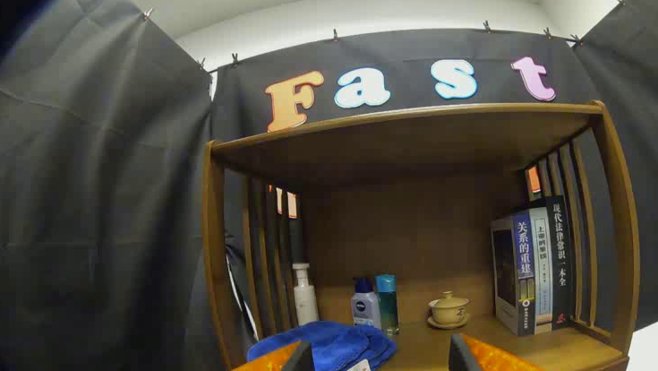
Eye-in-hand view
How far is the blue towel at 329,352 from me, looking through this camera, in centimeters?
That's 34.0 cm.
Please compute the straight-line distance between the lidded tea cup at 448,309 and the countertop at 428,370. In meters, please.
About 0.204 m, straight-line.
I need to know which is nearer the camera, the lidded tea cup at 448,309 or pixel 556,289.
Closer: pixel 556,289
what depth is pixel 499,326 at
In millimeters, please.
Maybe 468 mm.
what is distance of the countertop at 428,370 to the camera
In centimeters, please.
The countertop at 428,370 sits about 34.3 cm away.
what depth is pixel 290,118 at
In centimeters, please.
The depth is 120.8 cm.
